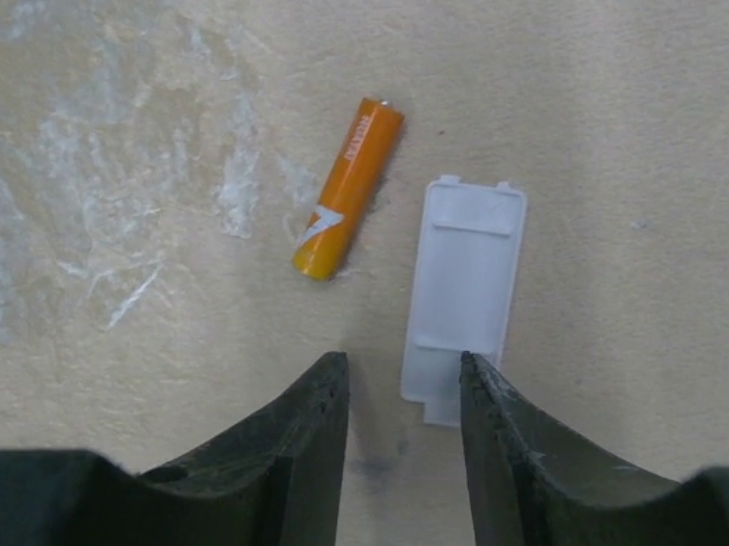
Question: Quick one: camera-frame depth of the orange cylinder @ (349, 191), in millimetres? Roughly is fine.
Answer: Roughly 139 mm.

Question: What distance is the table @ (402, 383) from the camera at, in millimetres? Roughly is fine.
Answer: Roughly 156 mm.

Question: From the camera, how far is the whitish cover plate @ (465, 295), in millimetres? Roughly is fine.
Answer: Roughly 149 mm.

